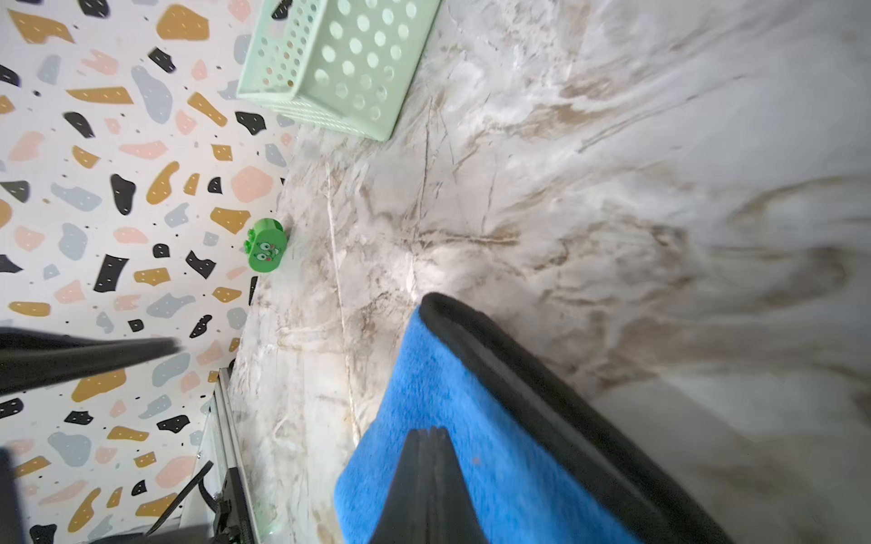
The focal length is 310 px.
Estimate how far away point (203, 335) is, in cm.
52.1
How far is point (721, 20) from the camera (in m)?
0.109
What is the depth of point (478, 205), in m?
0.176
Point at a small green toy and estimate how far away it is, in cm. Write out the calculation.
Location: (267, 240)
Edge pixels: (256, 271), (273, 219)
Size in the image = √((273 − 256)² + (271 − 219)²) = 55 px
True size ≈ 6.8 cm
Distance from the camera = focal length × true size / size in the image = 310 × 6.8 / 55 = 38.3 cm
